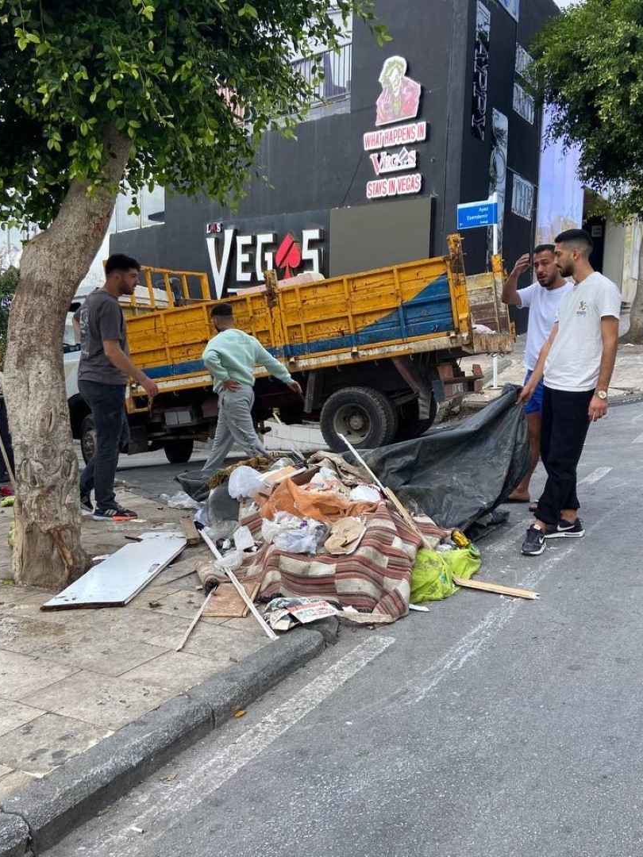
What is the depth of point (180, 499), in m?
7.324
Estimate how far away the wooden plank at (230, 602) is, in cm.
438.7
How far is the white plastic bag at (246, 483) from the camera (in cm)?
555.5
